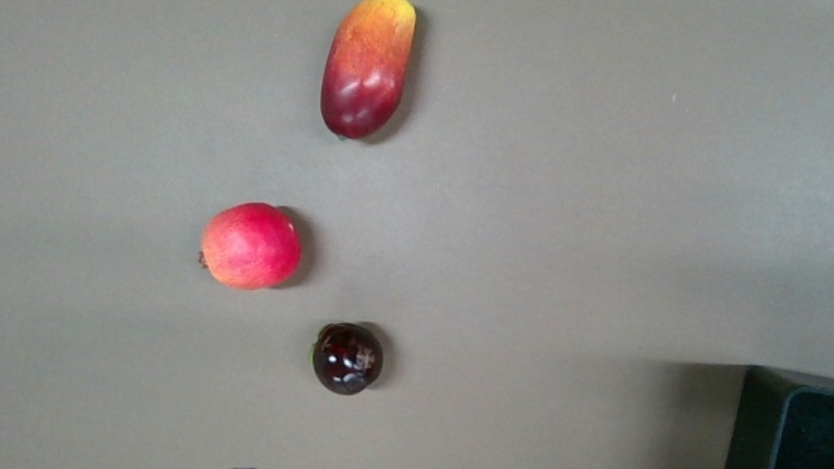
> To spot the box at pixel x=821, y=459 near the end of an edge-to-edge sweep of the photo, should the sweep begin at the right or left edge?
left
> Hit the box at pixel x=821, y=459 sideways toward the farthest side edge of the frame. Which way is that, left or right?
left
